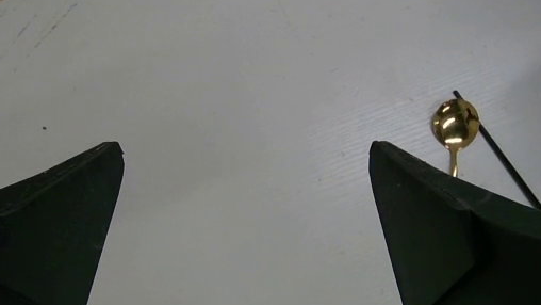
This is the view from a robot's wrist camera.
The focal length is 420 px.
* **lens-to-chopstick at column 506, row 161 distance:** 383 mm.
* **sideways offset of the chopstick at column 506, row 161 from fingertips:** 236 mm right.
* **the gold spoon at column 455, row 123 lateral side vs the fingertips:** Right.
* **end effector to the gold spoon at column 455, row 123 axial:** 152 mm.
